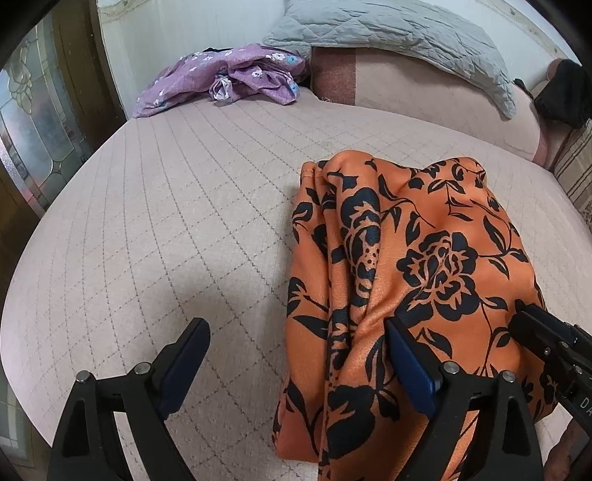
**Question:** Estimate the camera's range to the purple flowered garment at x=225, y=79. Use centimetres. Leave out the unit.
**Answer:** 37.5

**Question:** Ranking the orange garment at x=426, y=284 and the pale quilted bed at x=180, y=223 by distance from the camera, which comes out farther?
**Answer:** pale quilted bed

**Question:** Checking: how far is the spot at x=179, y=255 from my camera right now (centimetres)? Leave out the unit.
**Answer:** 19.2

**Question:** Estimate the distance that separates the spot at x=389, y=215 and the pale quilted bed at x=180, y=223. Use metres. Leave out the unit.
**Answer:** 0.194

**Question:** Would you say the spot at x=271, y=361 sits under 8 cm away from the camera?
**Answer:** nope

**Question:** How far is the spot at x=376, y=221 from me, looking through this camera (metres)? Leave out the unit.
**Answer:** 0.118

